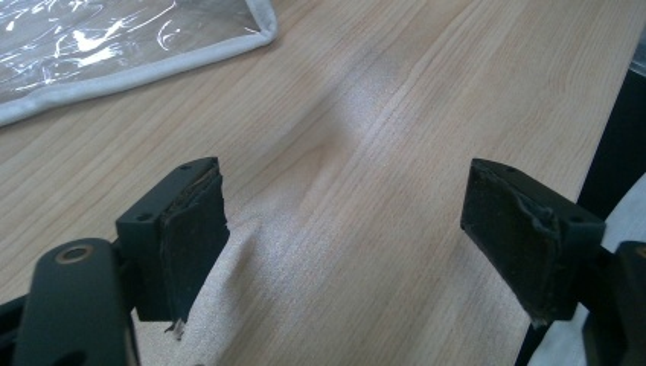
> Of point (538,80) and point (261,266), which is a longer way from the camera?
Point (538,80)
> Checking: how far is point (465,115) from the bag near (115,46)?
17.4 centimeters
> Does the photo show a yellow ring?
No
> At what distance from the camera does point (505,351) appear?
11.2 centimeters
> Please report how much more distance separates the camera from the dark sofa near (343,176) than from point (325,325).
Can't see any dark sofa
